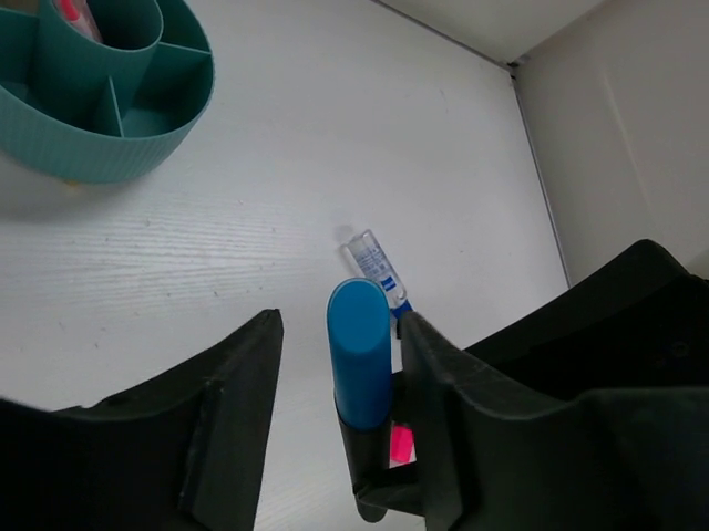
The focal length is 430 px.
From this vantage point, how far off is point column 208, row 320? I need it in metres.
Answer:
0.364 m
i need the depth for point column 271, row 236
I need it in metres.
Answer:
0.424 m
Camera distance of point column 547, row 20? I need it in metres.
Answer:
0.793 m
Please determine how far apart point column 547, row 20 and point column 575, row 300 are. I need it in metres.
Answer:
0.843 m
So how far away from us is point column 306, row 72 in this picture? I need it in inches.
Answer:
20.1 in
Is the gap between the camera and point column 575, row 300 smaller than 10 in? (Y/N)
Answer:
Y
